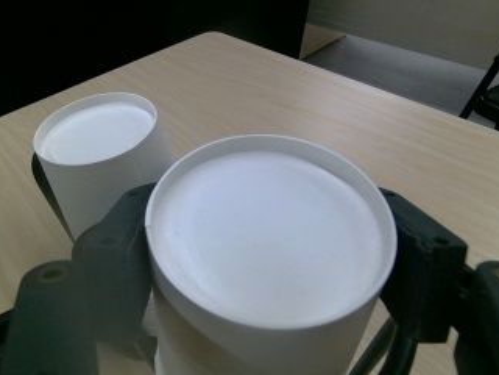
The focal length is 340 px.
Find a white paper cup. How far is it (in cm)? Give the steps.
Location: (100, 142)
Edges: (48, 181), (162, 132)
Span in pixels = √((162 - 48)² + (181 - 132)²) = 124 px
Real span ≈ 5.3 cm
Distance = focal length × real span / span in pixels = 340 × 5.3 / 124 = 14.5 cm
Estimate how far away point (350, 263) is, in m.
0.07
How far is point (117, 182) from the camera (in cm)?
13.7
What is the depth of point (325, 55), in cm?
197.3
